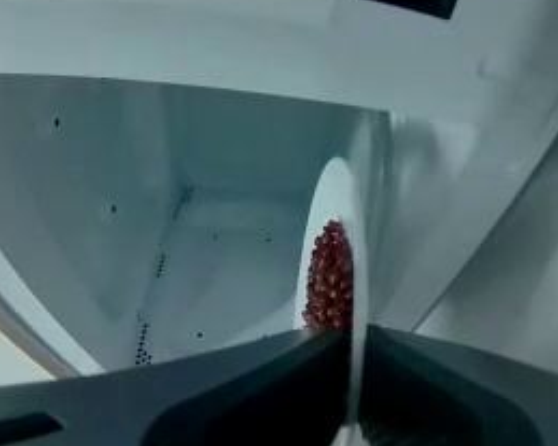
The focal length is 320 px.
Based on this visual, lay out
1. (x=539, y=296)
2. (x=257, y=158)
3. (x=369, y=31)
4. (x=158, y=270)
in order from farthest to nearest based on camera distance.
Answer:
(x=257, y=158), (x=158, y=270), (x=539, y=296), (x=369, y=31)

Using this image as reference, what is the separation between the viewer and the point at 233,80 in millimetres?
73

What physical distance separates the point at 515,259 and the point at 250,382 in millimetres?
117

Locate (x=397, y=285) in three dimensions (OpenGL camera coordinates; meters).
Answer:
(0.057, -0.032, -0.153)

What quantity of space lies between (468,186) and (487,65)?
0.045 meters

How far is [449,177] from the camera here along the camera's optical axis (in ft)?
0.329

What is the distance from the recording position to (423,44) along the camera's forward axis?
62 mm

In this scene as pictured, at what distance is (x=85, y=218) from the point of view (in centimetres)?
23.9

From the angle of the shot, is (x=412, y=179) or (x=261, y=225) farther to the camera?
(x=261, y=225)

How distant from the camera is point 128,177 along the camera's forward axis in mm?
310

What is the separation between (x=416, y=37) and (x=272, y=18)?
33mm

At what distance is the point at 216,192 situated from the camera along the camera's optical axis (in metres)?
0.446

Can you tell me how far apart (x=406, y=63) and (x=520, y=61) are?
32 mm

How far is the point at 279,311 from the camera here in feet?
1.193

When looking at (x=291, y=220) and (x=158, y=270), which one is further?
(x=291, y=220)

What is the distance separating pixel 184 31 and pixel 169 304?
319mm

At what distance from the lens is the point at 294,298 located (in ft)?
1.238

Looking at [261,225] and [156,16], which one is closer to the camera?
[156,16]

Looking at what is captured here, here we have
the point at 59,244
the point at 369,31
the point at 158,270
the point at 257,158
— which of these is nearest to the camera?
the point at 369,31

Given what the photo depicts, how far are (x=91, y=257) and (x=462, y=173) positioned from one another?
25.5cm

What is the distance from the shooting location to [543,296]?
101 mm

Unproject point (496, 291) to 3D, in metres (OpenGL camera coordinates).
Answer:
(0.099, -0.036, -0.131)

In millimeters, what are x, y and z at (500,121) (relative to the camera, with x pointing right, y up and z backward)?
(63, 28, -76)
